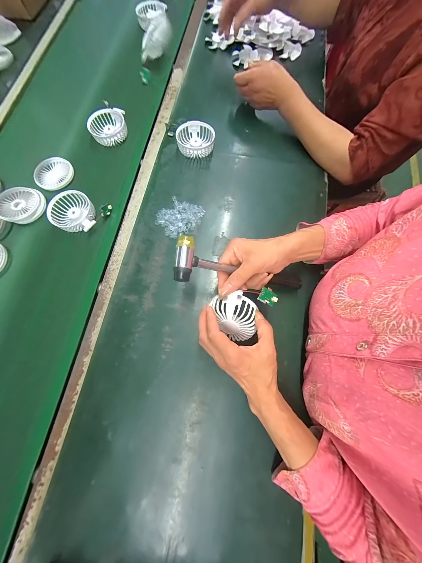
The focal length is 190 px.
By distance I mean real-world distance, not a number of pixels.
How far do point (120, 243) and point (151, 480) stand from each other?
0.418 m

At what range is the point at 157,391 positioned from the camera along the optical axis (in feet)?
1.068

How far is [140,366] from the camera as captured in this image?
333 mm

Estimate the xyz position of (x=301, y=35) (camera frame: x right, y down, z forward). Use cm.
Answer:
(27.5, -74.6, 56.3)

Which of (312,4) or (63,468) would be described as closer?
(63,468)

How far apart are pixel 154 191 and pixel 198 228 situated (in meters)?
0.137

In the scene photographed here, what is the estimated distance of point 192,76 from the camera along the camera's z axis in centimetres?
48.5

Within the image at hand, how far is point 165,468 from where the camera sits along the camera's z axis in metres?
0.294

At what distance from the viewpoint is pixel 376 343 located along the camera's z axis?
0.205 m

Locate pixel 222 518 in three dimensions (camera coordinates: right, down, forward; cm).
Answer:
(1.7, 36.0, 28.3)

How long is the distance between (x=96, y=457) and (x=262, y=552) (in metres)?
0.286

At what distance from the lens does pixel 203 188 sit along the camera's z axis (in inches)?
17.18

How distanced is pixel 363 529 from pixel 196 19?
4.054 ft

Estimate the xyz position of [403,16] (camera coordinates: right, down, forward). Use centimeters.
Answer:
(33.7, -46.4, 32.6)

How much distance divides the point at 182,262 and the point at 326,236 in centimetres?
23.2

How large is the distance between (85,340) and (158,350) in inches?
5.47

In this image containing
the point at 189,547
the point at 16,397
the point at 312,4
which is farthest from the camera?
the point at 312,4

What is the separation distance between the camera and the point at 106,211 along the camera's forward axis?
411 mm

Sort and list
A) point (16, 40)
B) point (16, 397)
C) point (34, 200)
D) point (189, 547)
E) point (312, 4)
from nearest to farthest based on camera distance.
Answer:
point (189, 547)
point (16, 397)
point (34, 200)
point (312, 4)
point (16, 40)

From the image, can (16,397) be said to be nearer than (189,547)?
No

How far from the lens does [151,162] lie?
1.487 feet

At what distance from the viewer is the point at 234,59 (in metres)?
0.540

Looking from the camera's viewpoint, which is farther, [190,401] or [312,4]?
[312,4]
